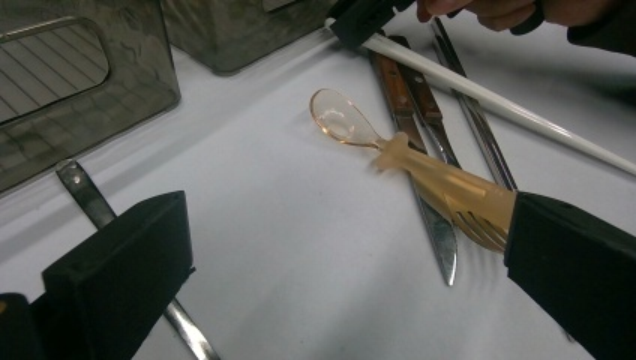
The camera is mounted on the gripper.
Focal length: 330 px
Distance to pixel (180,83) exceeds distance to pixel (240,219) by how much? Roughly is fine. approx. 5 centimetres
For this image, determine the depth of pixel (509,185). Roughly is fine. approx. 19 centimetres
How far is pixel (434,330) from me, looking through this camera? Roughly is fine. approx. 13 centimetres
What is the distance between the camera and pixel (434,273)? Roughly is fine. approx. 15 centimetres
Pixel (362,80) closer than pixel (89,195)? nope
